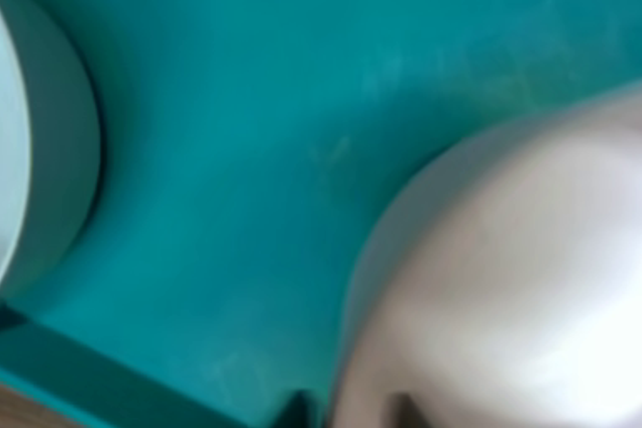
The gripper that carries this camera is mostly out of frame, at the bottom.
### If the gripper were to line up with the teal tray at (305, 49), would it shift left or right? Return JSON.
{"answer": "left"}

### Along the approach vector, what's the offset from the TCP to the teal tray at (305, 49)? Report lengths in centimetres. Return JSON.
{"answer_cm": 8.6}

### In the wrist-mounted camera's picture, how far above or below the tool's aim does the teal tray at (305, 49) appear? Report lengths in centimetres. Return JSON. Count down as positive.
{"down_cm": -5.2}

